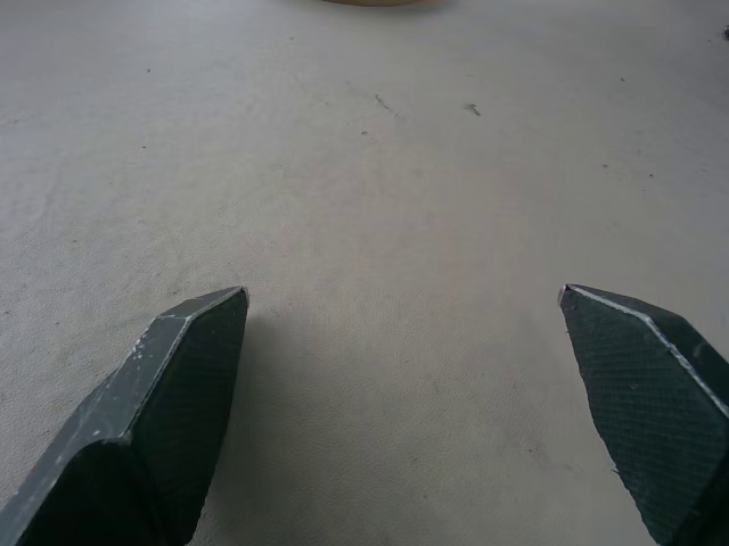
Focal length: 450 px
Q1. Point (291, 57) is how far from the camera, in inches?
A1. 8.1 in.

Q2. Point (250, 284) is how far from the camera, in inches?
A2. 4.7 in.

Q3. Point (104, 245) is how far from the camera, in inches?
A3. 4.7 in.

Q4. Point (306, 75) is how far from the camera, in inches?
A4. 7.7 in.

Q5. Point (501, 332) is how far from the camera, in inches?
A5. 4.8 in.

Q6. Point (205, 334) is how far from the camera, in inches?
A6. 3.0 in.

